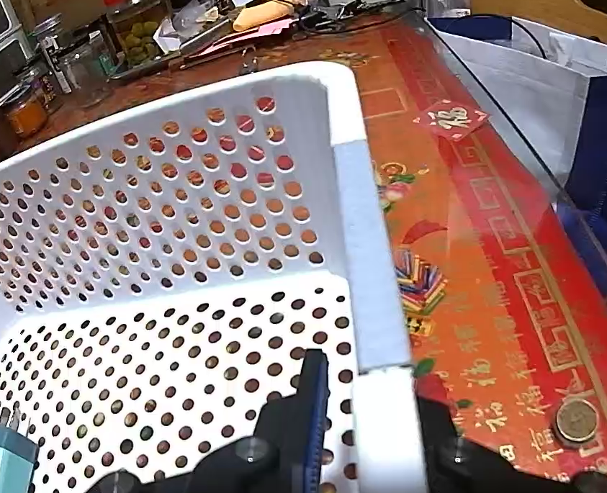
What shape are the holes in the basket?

Round

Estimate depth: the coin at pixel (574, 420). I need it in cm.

16.1 centimeters from the camera.

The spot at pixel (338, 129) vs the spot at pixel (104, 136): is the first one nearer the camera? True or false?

True

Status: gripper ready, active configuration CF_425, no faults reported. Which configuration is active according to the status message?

CF_425

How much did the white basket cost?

I can't tell the basket's price from the photo.

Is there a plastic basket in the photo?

Yes, there is.

